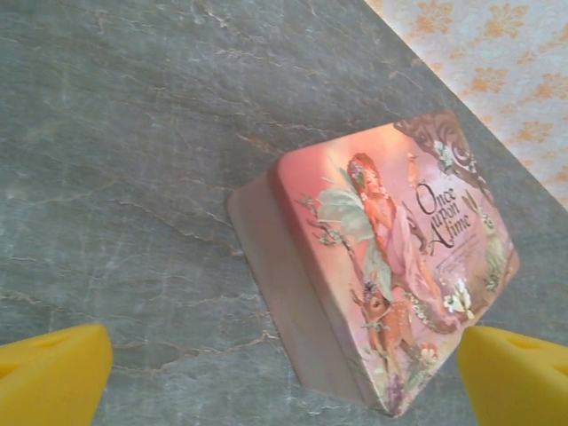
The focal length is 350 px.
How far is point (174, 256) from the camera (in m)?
0.249
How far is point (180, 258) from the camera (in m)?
0.251
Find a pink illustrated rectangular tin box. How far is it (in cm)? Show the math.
Location: (377, 246)
Endpoints: (332, 140), (432, 375)
Size in pixels = √((432 - 332)² + (375 - 140)²) = 255 px
Actual size ≈ 17.7 cm
Depth = focal length × actual size / size in pixels = 350 × 17.7 / 255 = 24.3 cm
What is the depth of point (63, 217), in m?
0.217
